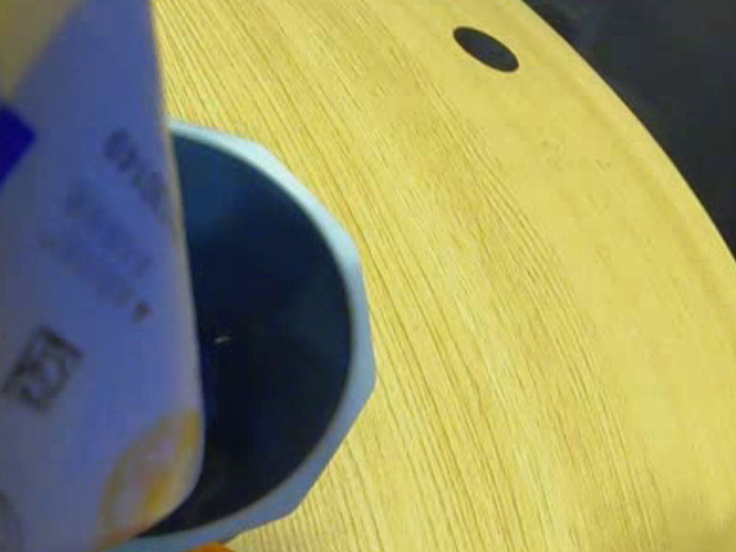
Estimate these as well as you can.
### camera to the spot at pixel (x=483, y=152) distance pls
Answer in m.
0.43

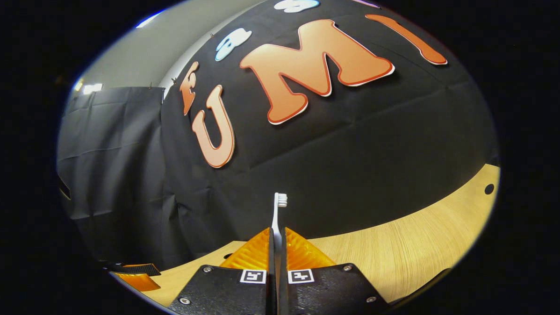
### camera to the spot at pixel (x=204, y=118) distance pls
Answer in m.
0.55

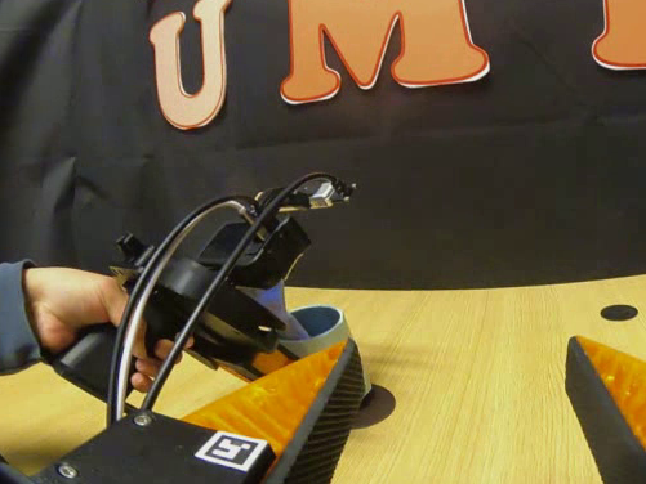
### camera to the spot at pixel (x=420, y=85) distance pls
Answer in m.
0.54

